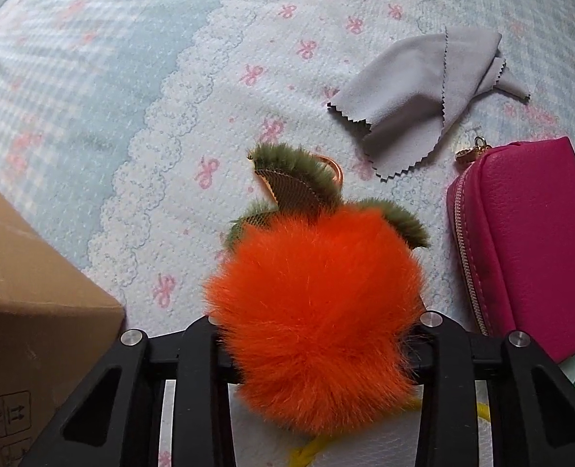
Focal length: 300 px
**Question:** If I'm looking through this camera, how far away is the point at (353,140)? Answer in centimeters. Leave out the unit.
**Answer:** 14.8

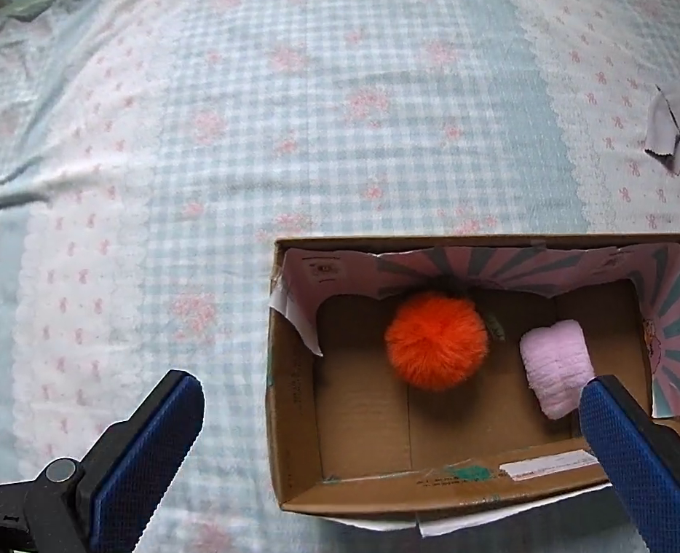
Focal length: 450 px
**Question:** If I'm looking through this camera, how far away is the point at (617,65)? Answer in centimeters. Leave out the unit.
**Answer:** 46.4

